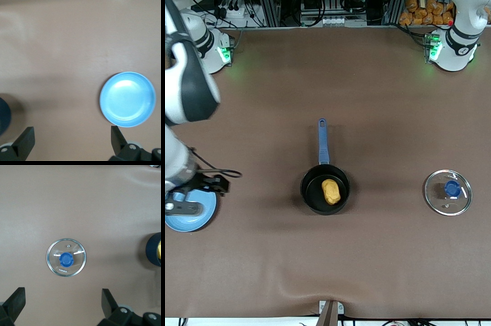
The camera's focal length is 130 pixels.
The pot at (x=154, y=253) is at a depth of 0.547 metres.
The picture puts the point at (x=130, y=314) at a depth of 0.103 metres.
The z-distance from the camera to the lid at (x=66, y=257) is 0.525 metres.
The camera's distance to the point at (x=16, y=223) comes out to 0.549 metres.
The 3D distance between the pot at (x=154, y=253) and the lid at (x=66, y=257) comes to 0.360 metres.
